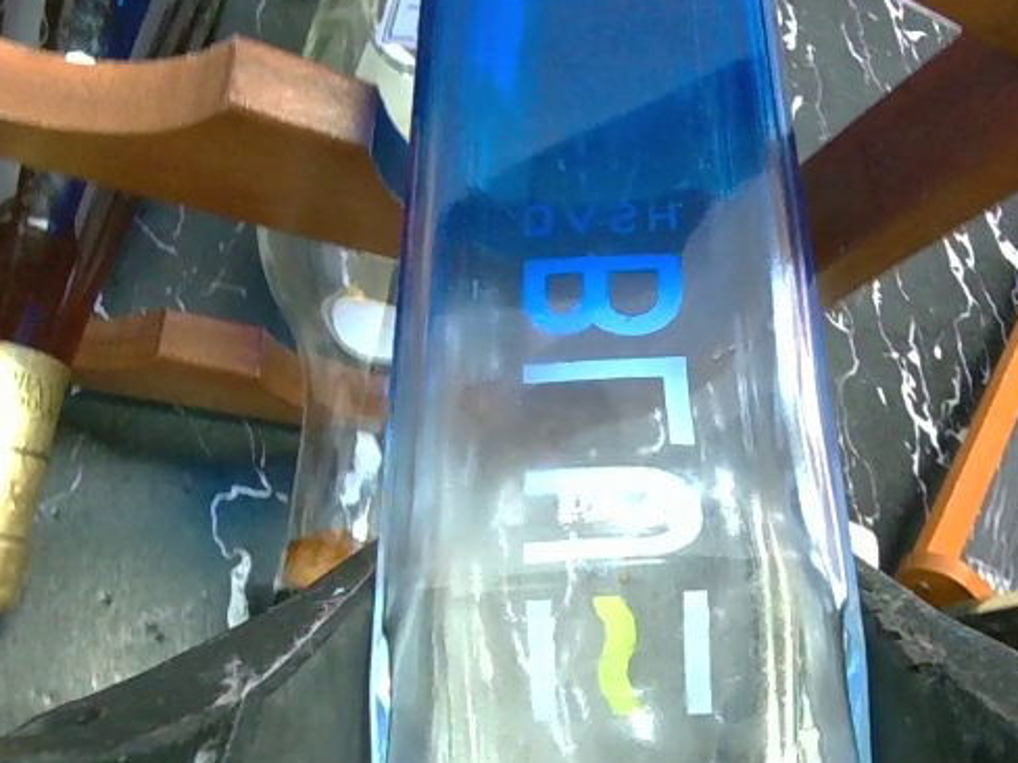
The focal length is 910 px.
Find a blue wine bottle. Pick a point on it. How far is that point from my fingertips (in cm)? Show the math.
Where the fingertips would meet: pixel (618, 556), depth ≈ 14.9 cm
Blue wine bottle: pixel (620, 632), depth ≈ 10.7 cm
Ahead = object depth - fingertip depth = 10.7 - 14.9 = -4.2 cm
Right of the fingertips ≈ 0.1 cm
Down from the fingertips ≈ 0.4 cm
Total distance = √(ahead² + right² + down²) = √((-4.2)² + 0.1² + 0.4²) = 4.2 cm
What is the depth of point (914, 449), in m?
0.46
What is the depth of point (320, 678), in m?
0.09
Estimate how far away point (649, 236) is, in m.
0.12
